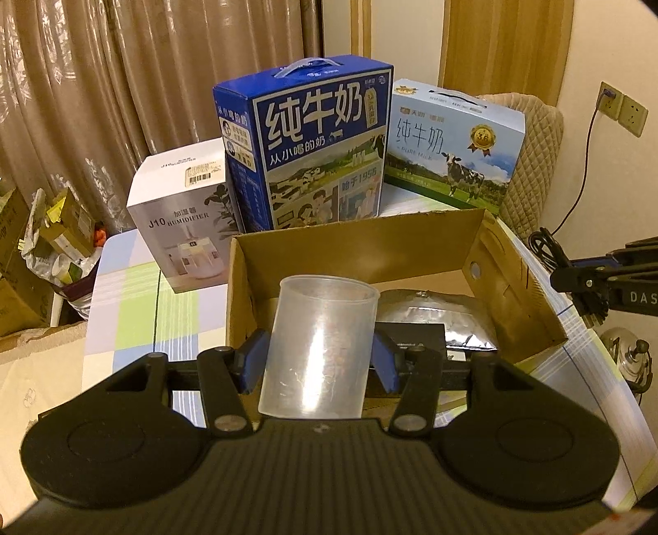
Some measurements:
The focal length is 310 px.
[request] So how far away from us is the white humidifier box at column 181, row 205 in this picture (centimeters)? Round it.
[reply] 34 cm.
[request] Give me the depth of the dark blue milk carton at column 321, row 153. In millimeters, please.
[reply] 369 mm.
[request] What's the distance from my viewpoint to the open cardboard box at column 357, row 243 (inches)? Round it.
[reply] 15 in.
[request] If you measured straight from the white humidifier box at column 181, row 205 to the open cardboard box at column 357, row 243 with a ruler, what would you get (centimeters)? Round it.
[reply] 22 cm.
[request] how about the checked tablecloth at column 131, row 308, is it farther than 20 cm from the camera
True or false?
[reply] True.
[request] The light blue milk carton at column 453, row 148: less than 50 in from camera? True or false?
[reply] True.
